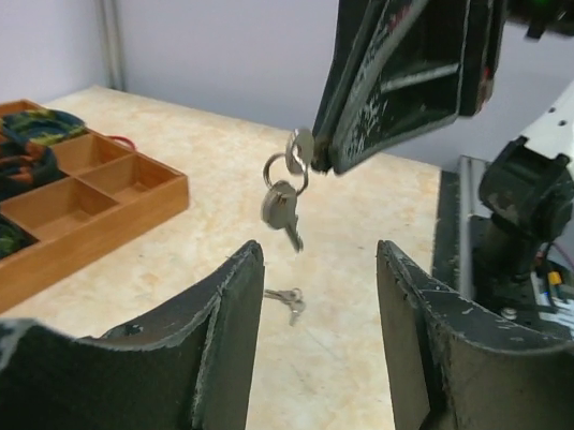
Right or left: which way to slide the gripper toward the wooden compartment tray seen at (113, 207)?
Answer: Left, no doubt.
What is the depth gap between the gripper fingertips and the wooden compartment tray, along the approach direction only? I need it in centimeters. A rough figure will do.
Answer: Roughly 19 cm.
